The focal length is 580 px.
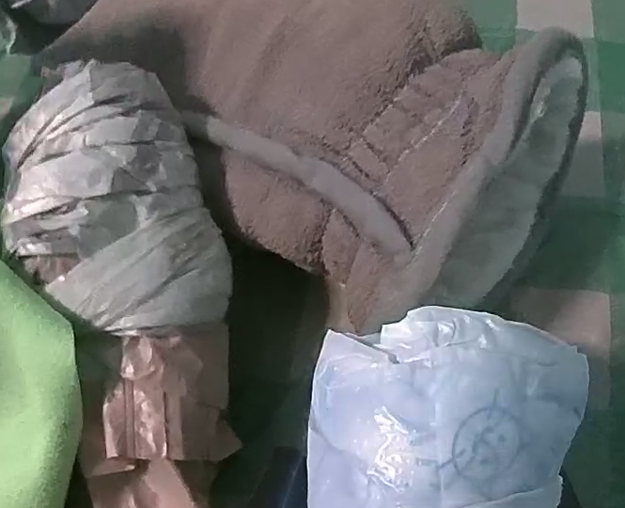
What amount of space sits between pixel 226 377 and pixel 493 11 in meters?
0.162

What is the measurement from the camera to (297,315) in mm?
166

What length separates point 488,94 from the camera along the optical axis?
110 millimetres

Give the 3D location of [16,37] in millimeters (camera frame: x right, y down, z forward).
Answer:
(-129, -93, 213)

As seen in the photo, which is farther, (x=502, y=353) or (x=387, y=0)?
(x=387, y=0)

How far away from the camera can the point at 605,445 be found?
0.434 ft

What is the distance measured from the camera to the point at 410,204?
0.110 meters

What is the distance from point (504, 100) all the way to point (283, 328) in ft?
0.297

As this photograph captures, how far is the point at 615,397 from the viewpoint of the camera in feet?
0.451

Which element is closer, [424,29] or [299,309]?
[424,29]

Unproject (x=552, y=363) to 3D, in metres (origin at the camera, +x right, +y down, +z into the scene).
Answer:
(0.038, 0.017, 0.085)

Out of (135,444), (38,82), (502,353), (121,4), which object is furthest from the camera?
(38,82)

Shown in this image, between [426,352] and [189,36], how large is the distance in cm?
12.6

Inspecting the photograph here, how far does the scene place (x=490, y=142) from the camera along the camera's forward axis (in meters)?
0.103

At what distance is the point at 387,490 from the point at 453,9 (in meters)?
0.112

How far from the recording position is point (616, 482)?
0.127 meters

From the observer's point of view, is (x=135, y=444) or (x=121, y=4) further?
(x=121, y=4)

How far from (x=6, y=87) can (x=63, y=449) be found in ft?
0.616

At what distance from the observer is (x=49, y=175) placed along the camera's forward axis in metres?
0.123

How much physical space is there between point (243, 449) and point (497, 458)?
0.088 m

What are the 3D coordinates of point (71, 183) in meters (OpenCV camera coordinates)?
(-0.054, -0.016, 0.122)

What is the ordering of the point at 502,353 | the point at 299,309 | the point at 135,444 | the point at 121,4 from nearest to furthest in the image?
the point at 502,353 → the point at 135,444 → the point at 299,309 → the point at 121,4

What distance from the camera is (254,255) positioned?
175mm
